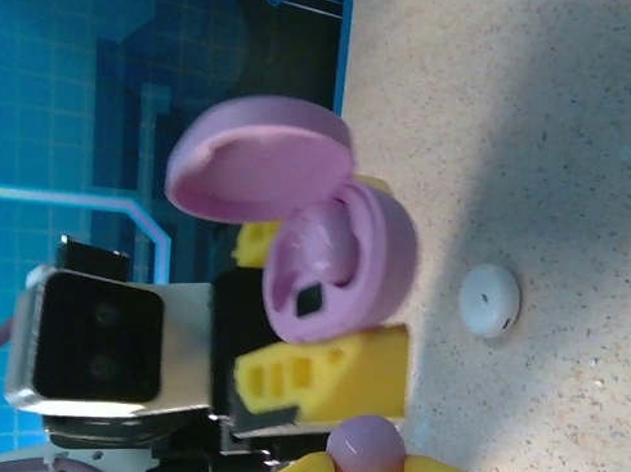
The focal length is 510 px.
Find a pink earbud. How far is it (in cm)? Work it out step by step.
Location: (330, 243)
Edges: (326, 203), (332, 283)
Span in the image = √((332 − 326)² + (283 − 203)²) = 80 px
Actual span ≈ 2.0 cm
Distance = focal length × actual span / span in the image = 510 × 2.0 / 80 = 12.8 cm
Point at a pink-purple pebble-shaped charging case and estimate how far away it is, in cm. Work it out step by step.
Location: (262, 157)
Edges: (214, 108), (384, 320)
Span in the image = √((384 − 214)² + (320 − 108)²) = 272 px
Actual span ≈ 6.3 cm
Distance = focal length × actual span / span in the image = 510 × 6.3 / 272 = 11.8 cm
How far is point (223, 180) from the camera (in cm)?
13.6
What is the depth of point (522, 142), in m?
0.33
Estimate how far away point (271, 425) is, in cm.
15.0
